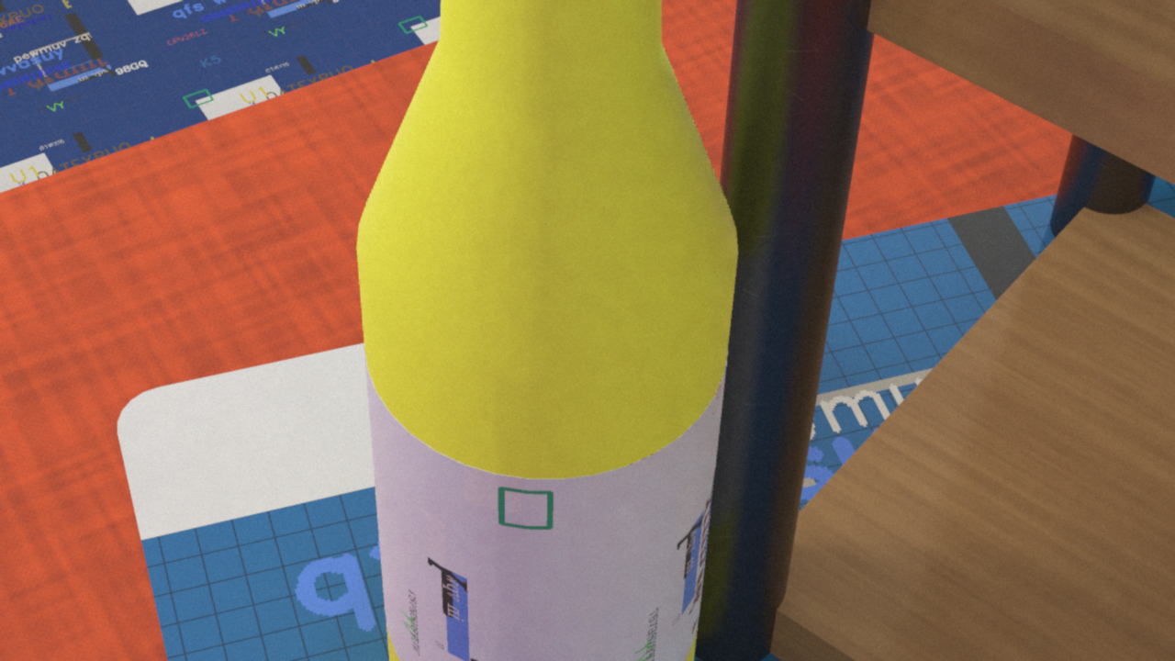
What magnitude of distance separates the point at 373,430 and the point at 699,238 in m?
0.072

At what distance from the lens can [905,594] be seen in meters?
0.444

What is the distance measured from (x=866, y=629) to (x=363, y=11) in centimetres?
139.6

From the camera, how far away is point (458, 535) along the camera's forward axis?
1.155 feet

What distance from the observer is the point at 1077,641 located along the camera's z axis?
437 mm

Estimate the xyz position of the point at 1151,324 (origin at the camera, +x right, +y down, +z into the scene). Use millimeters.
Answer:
(130, -1, 496)

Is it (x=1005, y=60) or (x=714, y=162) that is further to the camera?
(x=714, y=162)

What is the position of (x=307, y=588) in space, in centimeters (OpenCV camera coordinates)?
(-6.0, 5.5, 46.0)

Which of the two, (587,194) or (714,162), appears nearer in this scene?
(587,194)

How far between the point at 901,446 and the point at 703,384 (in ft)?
0.464

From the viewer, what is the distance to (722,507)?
411mm

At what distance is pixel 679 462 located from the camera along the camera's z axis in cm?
34.7

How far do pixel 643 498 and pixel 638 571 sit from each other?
20 mm

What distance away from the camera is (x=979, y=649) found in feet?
1.427

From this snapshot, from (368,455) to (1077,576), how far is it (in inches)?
6.21

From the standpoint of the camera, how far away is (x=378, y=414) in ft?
1.149

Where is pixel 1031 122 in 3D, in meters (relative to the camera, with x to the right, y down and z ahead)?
(0.117, -0.055, 0.566)

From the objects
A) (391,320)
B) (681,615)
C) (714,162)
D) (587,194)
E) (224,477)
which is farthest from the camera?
(714,162)

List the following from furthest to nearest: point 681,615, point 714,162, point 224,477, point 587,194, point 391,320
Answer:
point 714,162 > point 224,477 > point 681,615 > point 391,320 > point 587,194

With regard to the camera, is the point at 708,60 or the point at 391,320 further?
the point at 708,60

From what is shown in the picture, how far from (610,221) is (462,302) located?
2.6 cm

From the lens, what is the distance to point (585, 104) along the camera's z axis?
29.8cm

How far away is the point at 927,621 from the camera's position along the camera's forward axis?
1.441 feet
